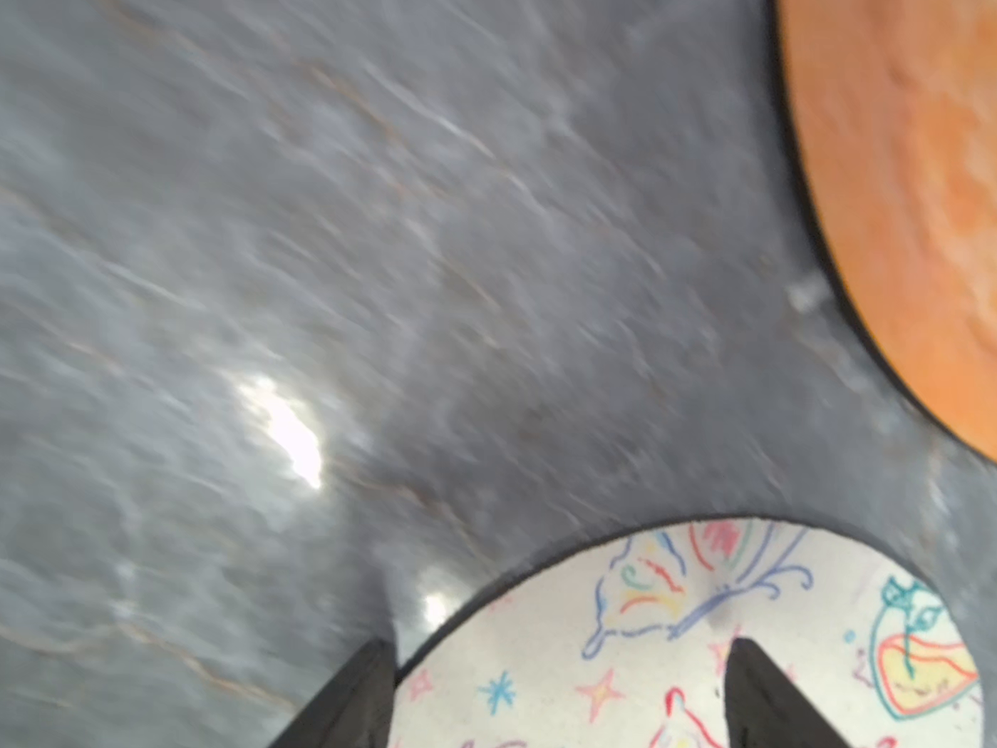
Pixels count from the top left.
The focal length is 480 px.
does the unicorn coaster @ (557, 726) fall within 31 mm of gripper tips Yes.
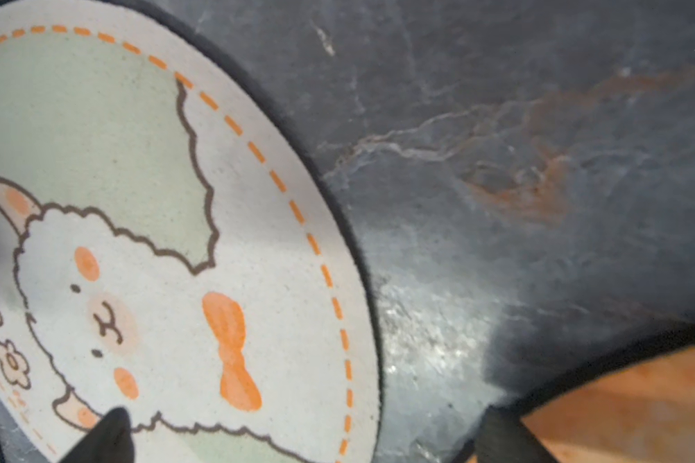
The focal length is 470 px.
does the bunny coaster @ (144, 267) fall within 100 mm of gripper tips Yes.
